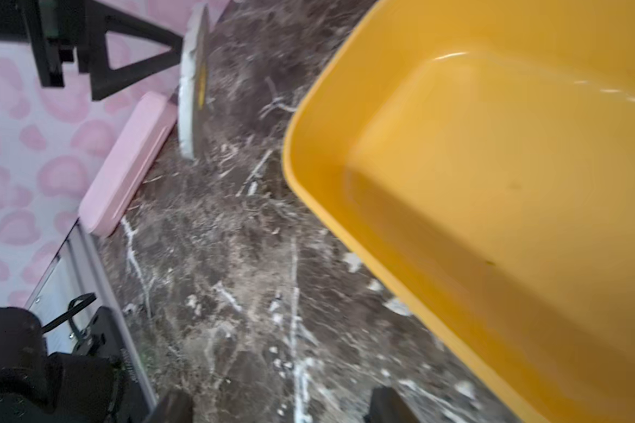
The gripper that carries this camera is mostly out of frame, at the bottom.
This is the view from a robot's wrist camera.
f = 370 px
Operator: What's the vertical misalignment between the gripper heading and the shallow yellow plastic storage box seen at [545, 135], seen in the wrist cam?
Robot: Target offset 2.5 cm up.
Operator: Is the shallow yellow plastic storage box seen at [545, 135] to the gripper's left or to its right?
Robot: Right!
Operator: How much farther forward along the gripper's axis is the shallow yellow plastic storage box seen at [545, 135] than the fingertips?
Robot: I'd say 14.6 cm.
